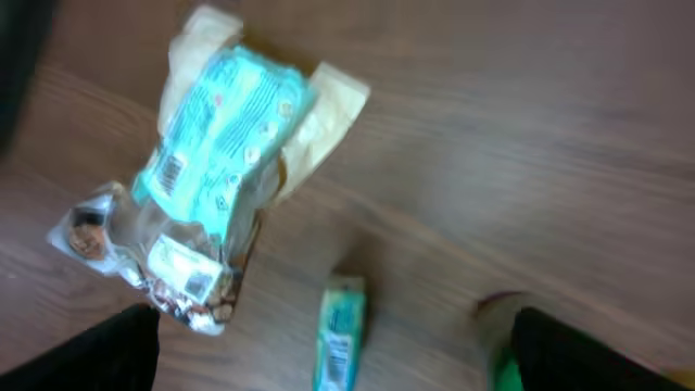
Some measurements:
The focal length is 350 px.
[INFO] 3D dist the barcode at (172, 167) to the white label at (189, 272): 77 mm.
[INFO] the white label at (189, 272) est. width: 50 mm.
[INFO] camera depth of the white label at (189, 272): 251 mm.
